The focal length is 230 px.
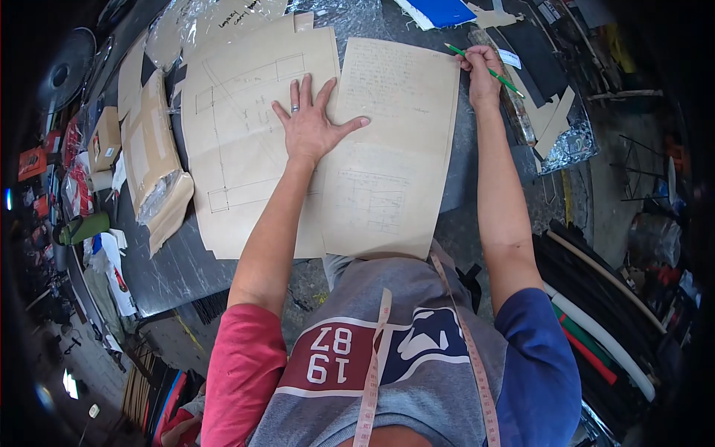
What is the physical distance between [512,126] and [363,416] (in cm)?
52.3

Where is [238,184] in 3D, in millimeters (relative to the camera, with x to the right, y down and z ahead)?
(-261, -108, 443)

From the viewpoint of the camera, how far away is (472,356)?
20.0cm

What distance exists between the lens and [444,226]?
1.294 meters

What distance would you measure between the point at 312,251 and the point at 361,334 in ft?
0.821

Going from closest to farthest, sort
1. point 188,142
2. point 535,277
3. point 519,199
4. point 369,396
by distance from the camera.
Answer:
point 369,396 < point 535,277 < point 519,199 < point 188,142

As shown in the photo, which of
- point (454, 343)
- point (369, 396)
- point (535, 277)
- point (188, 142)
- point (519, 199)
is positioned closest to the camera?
point (369, 396)

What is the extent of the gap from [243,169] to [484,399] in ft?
1.786

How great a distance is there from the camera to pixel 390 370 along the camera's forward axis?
21.6 cm

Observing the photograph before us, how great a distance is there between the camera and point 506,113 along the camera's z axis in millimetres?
345

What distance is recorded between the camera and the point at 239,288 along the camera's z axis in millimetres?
254

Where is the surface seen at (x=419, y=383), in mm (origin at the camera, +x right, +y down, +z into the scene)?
(49, 121, 152)

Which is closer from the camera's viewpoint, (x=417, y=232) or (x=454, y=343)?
(x=454, y=343)

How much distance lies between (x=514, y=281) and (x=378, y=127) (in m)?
0.340

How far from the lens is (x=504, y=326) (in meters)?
0.219

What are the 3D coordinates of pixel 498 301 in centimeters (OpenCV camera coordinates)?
(19.0, 9.1, 25.7)

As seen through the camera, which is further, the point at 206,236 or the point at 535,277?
the point at 206,236

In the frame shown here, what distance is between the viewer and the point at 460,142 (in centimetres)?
38.2

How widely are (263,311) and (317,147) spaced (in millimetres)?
280

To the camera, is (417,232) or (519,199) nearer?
(519,199)

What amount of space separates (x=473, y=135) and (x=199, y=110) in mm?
601

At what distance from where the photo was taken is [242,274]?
0.262 m

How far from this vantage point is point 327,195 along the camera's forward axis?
0.435 meters
